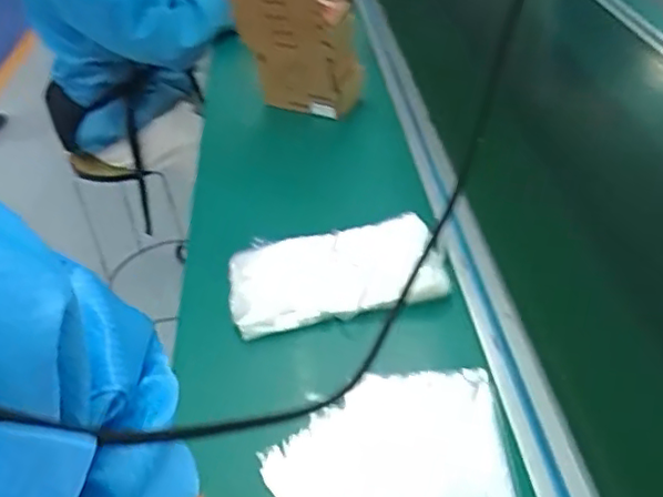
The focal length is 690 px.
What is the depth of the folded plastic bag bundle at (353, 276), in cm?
72.2
